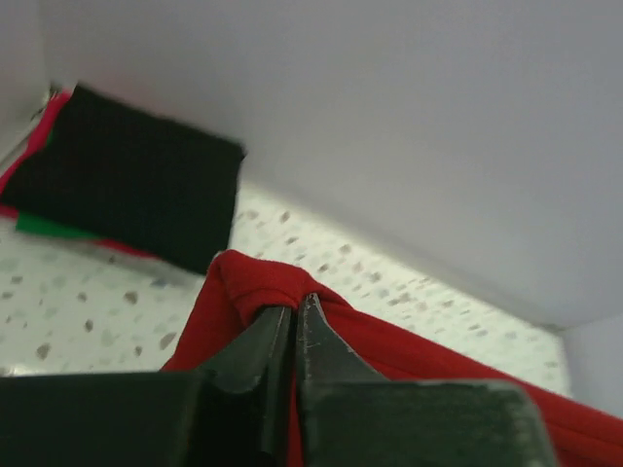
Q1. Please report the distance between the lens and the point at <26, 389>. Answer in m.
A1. around 0.033 metres

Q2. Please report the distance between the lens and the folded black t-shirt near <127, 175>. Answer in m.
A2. around 0.481 metres

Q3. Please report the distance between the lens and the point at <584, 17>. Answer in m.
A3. around 0.400 metres

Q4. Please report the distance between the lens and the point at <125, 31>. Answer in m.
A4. around 0.499 metres

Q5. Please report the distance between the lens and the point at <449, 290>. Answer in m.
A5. around 0.788 metres

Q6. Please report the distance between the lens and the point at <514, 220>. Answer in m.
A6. around 0.654 metres

